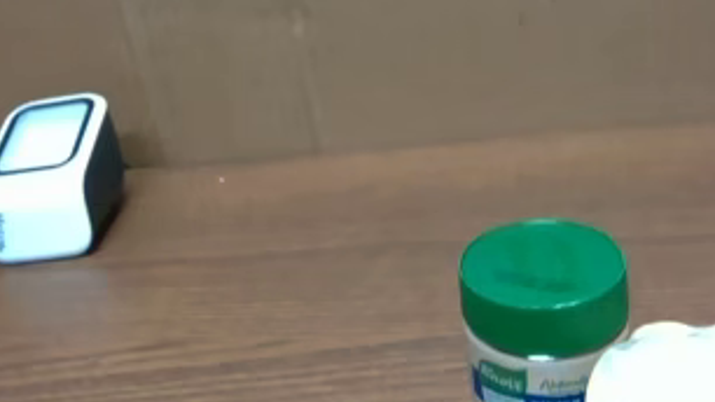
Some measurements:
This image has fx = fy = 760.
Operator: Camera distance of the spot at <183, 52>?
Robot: 64.5 centimeters
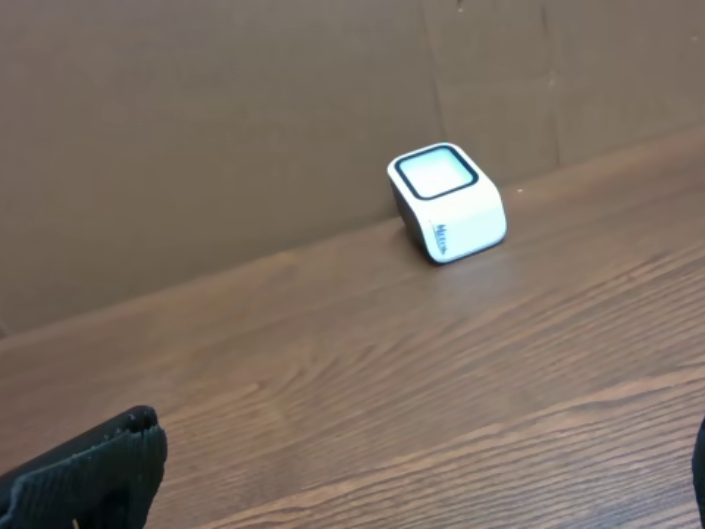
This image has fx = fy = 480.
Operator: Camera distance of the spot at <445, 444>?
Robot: 29.6 centimeters
